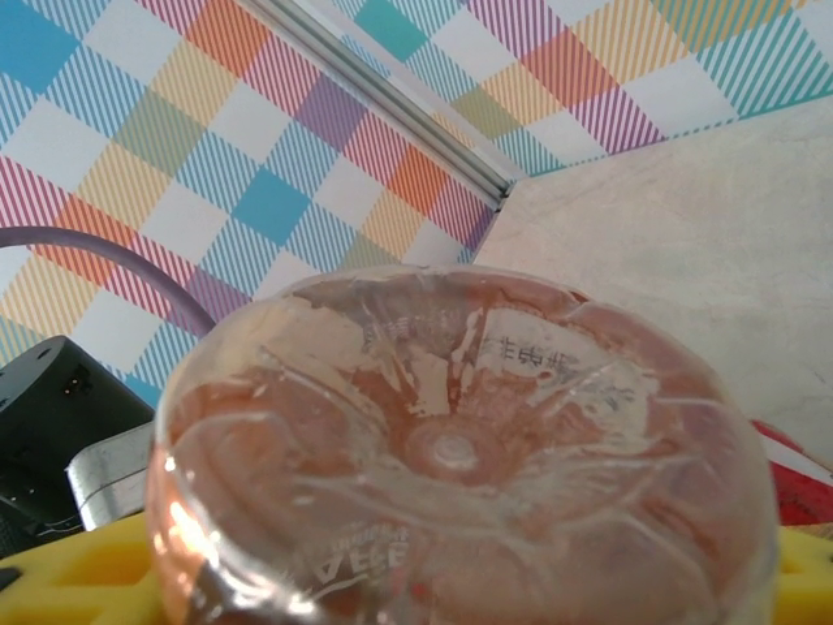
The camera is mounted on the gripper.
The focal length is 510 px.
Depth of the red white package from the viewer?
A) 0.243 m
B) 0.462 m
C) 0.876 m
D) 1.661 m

A)

